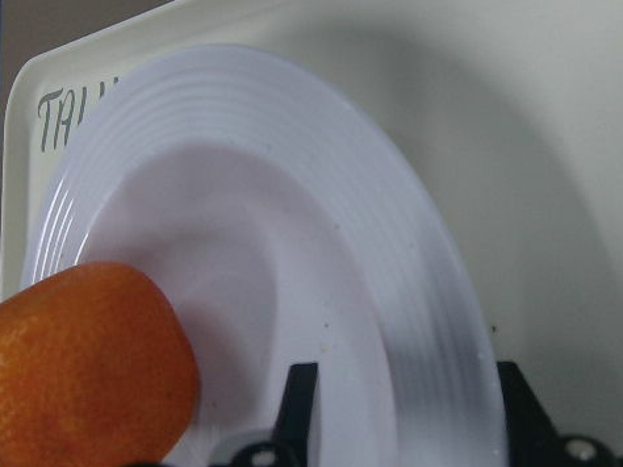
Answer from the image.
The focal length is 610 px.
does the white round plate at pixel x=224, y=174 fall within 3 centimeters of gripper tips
No.
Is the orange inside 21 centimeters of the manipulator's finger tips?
Yes.
